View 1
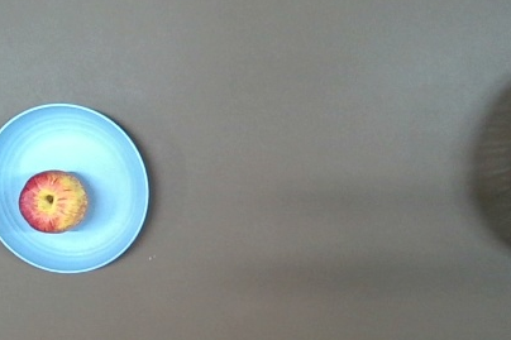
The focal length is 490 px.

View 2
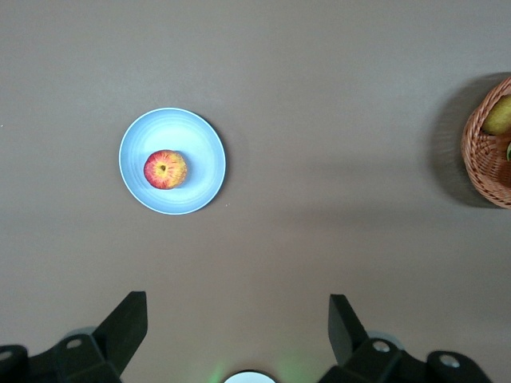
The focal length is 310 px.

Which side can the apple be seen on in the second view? left
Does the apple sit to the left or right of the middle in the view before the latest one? left
